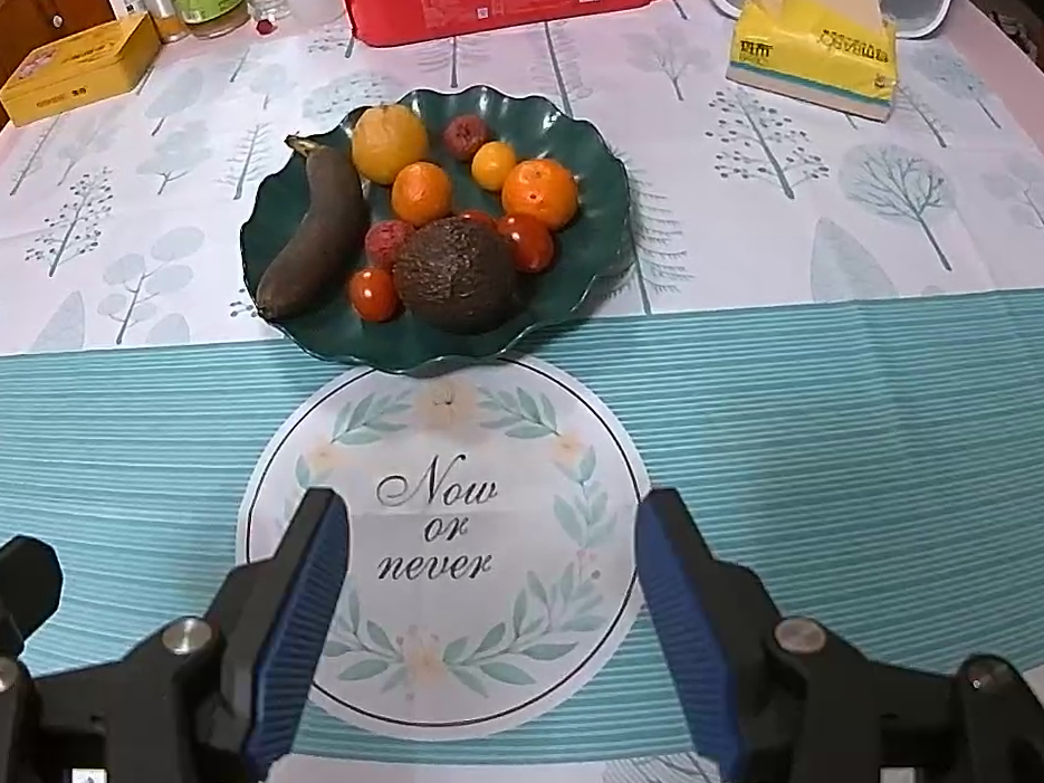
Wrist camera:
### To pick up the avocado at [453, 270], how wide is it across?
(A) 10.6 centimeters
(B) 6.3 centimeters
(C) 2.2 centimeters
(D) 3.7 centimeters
(B) 6.3 centimeters

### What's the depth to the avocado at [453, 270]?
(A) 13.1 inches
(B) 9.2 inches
(A) 13.1 inches

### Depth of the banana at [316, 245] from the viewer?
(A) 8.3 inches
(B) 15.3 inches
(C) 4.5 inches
(B) 15.3 inches

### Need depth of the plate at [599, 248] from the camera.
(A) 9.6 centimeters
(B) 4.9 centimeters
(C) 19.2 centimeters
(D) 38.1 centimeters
(D) 38.1 centimeters

